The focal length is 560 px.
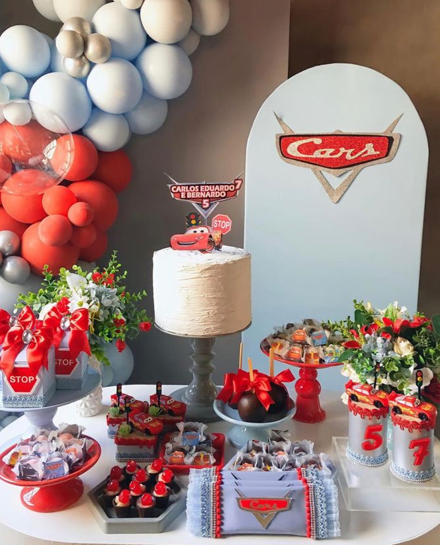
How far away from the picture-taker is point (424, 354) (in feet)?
4.58

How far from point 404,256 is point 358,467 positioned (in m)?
1.16

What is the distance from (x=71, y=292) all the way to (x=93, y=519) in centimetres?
65

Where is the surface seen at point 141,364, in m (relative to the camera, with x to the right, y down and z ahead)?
(-0.41, 0.48, 2.94)

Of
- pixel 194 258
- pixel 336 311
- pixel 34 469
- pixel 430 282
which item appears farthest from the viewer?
pixel 430 282

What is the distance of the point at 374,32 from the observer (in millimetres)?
2694

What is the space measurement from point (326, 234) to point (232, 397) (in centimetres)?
104

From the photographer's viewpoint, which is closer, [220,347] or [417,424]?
[417,424]

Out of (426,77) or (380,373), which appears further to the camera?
(426,77)

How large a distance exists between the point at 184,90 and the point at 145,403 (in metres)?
1.32

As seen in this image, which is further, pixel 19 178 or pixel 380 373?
pixel 19 178

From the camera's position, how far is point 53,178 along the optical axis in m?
1.99

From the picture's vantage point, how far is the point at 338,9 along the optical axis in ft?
8.83

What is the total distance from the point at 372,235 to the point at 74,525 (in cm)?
163

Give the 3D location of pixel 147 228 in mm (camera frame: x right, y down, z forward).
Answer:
(-366, -221, 2804)

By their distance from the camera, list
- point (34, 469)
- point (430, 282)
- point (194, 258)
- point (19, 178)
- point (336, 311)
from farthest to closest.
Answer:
point (430, 282)
point (336, 311)
point (19, 178)
point (194, 258)
point (34, 469)

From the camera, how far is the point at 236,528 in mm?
1235

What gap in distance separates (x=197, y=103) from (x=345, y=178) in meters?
0.82

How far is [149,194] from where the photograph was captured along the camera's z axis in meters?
2.76

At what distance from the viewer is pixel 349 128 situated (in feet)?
7.48

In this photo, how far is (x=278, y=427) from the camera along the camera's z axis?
1755 mm

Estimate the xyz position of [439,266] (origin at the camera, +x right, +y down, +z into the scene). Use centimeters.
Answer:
(113, -3, 290)

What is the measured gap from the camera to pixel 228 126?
2.66 metres
